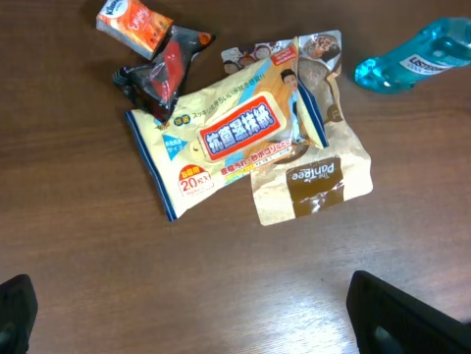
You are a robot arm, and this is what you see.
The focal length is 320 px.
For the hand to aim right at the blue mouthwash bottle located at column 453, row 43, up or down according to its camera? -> Up in the wrist-cam view.
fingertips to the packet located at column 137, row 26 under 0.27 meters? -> Nope.
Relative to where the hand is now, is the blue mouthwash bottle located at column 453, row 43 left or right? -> Confirmed: right.
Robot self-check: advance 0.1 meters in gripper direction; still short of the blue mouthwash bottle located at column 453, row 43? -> Yep.
